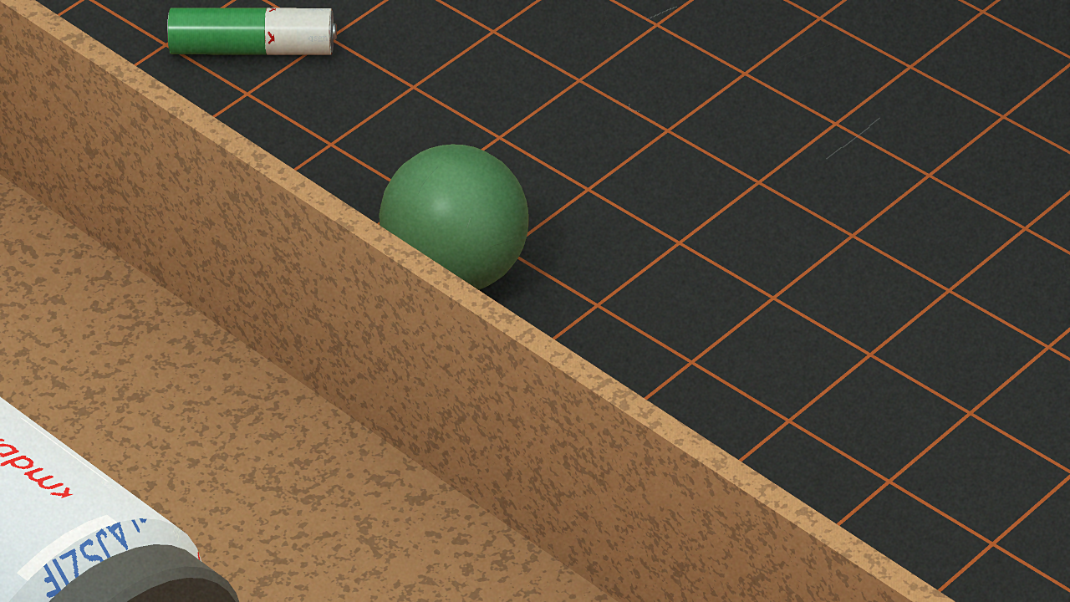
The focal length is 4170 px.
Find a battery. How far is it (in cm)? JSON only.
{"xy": [251, 31], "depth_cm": 127.3}
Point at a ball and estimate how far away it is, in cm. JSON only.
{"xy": [459, 211], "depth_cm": 117.1}
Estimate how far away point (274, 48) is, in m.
1.27
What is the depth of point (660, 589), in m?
1.09
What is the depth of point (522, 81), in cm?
127.1
